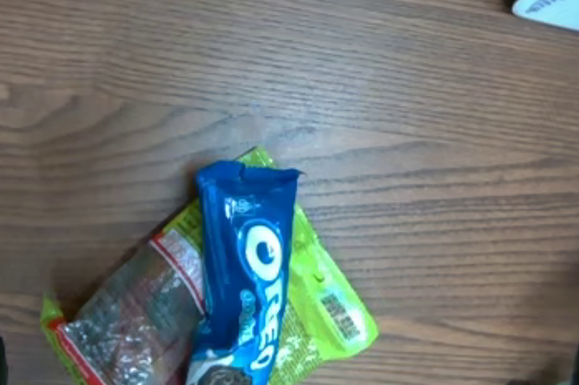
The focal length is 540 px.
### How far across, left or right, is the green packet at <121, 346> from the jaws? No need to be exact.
Left by 0.09 m

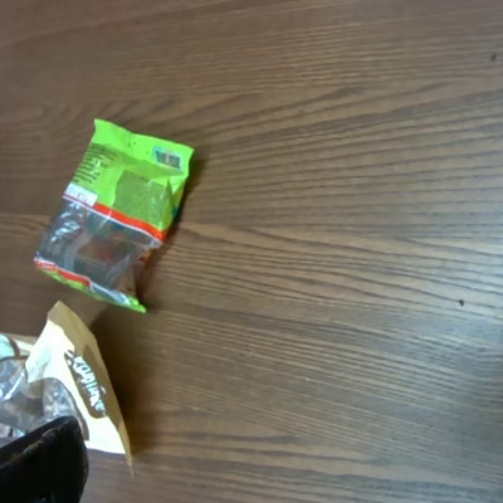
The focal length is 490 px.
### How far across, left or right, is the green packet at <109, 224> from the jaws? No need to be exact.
Left by 0.19 m

